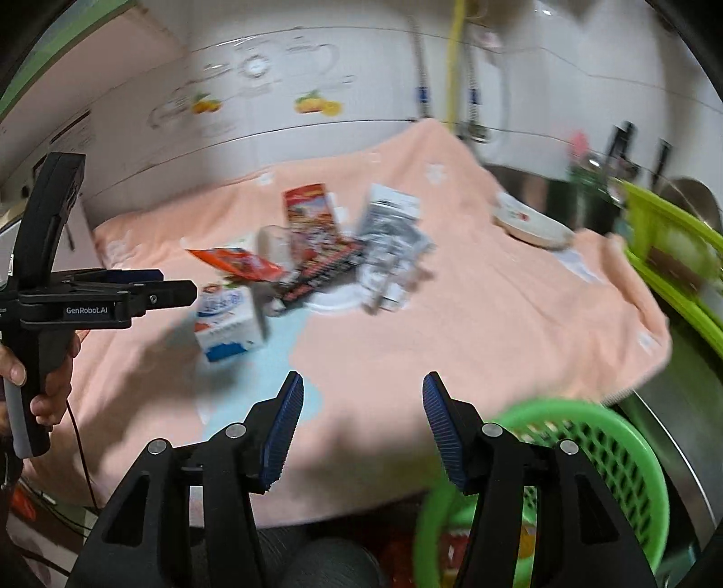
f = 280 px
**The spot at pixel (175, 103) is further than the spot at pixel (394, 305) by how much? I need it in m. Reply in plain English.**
Roughly 0.054 meters.

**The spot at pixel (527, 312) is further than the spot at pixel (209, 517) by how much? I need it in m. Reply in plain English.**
Roughly 0.235 meters.

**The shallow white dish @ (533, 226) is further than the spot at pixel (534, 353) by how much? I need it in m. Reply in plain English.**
Roughly 0.272 meters.

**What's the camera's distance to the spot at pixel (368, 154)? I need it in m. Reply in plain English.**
Depth: 0.543 meters.

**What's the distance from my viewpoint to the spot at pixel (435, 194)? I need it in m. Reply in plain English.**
About 0.508 meters from the camera.

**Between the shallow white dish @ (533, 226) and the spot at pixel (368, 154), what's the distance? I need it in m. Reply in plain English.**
About 0.395 meters, straight-line.

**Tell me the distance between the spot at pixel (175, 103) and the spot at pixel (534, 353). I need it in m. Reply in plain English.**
Straight line: 0.751 meters.

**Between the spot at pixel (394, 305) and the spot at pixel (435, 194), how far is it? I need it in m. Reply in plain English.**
It comes to 0.316 meters.

